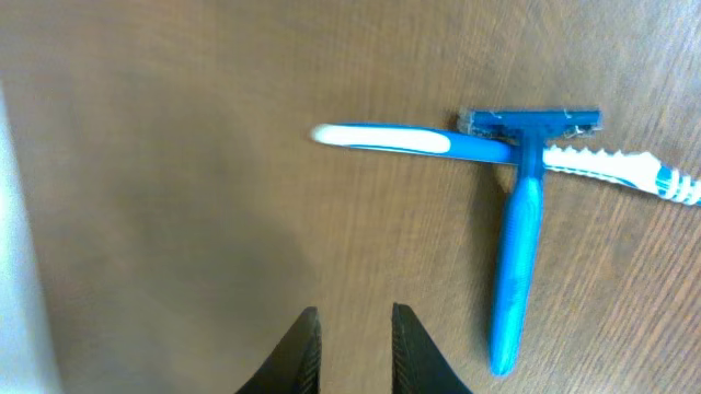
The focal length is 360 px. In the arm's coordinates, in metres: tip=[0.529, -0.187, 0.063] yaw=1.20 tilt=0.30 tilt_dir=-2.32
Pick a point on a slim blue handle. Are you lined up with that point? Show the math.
Slim blue handle: at (519, 230)
Spot straight below the gripper: (392, 226)
Error right in the image ≈ 0.049 m
Error up in the image ≈ 0.012 m
Image right, in the arm's axes = (cos(yaw), sin(yaw)) = (cos(1.20), sin(1.20)) = (0.362, 0.932)
Image up, in the arm's axes = (-sin(yaw), cos(yaw)) = (-0.932, 0.362)
Move = error right × image right + error up × image up = 0.049 × (0.362, 0.932) + 0.012 × (-0.932, 0.362) = (0.007, 0.050) m
Target = tip + move = (0.529, -0.187) + (0.007, 0.050) = (0.536, -0.137) m
Length of the move = √(0.007² + 0.050²) = 0.050 m
Lined up (within 0.02 m)? 0.050 ≥ 0.02, so no
